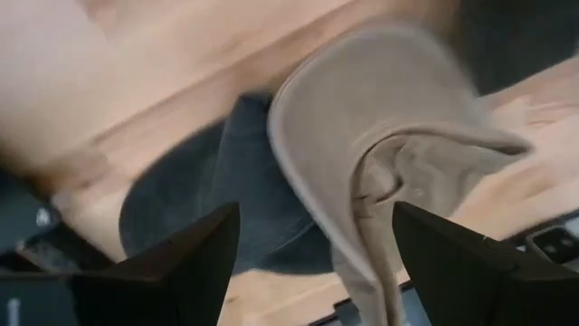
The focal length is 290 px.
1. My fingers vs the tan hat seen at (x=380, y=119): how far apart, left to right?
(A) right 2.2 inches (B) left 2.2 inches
(A)
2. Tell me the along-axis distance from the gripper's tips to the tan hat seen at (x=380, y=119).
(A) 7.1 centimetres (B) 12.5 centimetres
(B)
